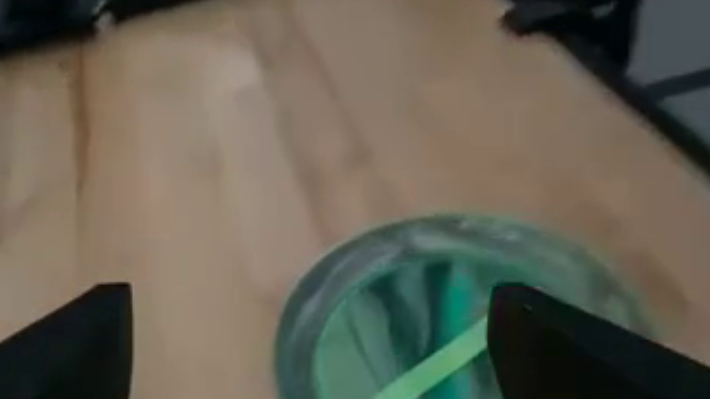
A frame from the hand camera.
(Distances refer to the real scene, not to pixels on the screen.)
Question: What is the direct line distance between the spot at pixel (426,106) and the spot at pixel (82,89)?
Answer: 10.9 inches

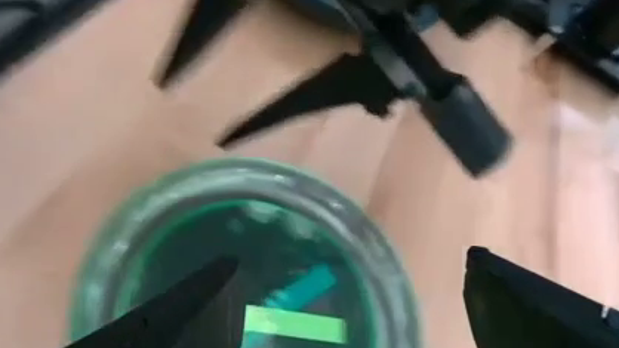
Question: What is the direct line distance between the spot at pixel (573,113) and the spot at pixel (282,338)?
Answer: 14.3 inches

